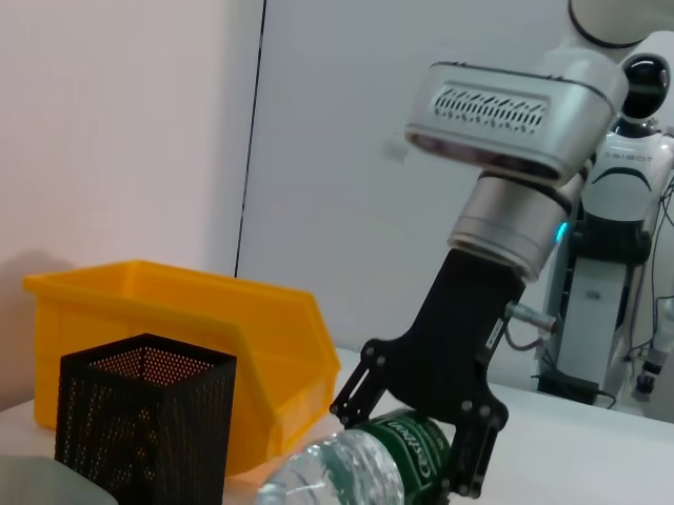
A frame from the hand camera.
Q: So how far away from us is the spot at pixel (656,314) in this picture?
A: Around 215.2 cm.
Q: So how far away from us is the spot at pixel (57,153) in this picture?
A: Around 56.7 cm.
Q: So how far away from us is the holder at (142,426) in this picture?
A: Around 33.7 cm.
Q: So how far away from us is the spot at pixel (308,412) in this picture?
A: Around 49.7 cm.
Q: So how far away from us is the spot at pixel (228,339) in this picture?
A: Around 42.9 cm.
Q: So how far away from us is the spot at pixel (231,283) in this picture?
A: Around 57.2 cm.
